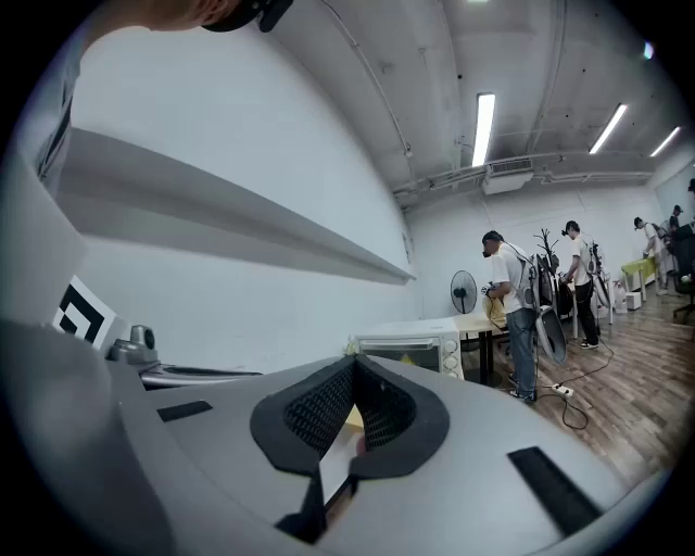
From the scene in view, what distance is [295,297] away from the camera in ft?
2.179

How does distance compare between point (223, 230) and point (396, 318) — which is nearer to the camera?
point (223, 230)

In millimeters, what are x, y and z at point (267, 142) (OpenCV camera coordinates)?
(-297, -471, 443)

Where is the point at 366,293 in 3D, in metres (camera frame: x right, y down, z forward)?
(0.116, 0.138, 1.308)

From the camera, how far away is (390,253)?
161.7 centimetres

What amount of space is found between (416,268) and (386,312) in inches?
80.95

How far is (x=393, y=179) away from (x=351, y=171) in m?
1.808

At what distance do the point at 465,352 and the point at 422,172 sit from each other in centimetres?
310.0

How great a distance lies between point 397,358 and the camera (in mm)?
654

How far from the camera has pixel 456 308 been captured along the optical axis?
111.18 inches

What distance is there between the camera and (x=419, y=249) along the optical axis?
332.6 cm

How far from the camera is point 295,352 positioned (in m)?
0.604

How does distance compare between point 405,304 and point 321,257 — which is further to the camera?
point 405,304

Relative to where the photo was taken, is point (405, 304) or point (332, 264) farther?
point (405, 304)

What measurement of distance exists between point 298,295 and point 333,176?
0.689 metres

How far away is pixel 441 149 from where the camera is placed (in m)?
1.928

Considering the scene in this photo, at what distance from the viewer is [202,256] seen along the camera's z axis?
365 mm

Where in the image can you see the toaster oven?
(414,349)
